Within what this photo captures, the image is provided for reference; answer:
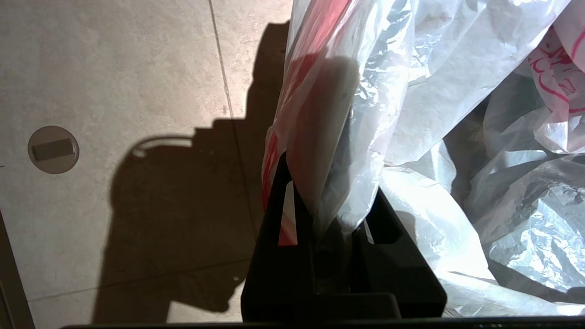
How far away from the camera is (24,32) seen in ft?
1.17

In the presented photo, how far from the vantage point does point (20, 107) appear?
1.201ft

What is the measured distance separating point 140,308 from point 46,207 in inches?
7.10

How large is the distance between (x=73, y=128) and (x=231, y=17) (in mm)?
242

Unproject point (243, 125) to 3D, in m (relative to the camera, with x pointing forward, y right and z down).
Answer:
(0.384, -0.061, -0.054)

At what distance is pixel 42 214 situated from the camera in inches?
15.05

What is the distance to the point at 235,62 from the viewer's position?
374mm

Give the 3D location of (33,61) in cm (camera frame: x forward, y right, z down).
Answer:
(36.0, -31.4, -13.0)

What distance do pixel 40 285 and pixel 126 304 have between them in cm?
11.3

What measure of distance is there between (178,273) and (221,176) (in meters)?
0.14

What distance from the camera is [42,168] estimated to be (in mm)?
376

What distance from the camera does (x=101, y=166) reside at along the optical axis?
37.9 centimetres

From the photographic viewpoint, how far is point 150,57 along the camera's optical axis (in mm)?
366

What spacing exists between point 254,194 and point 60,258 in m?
0.27

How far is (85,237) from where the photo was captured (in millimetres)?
387

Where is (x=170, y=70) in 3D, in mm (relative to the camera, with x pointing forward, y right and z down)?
(370, -151, -122)

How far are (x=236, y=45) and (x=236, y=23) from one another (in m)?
0.03

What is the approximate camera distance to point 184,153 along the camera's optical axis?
38.3 cm
